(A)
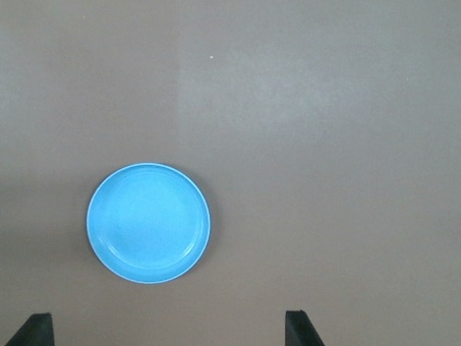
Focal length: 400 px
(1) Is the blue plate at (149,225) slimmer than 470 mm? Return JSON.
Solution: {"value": true}
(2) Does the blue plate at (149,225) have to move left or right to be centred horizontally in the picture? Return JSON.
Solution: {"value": "right"}
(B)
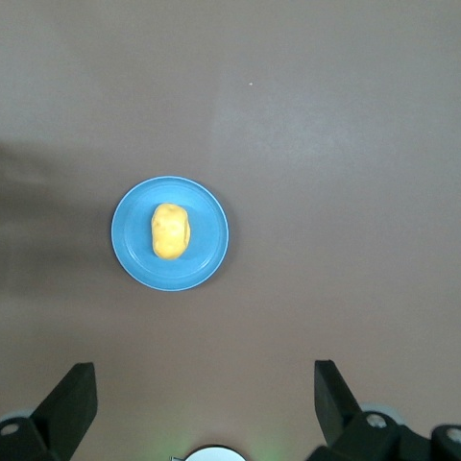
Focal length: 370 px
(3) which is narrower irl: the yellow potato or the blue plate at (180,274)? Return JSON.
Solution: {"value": "yellow potato"}
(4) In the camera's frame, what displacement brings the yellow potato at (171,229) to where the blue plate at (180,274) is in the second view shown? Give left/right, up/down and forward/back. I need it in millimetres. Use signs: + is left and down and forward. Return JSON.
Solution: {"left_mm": -6, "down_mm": 78, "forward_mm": 60}
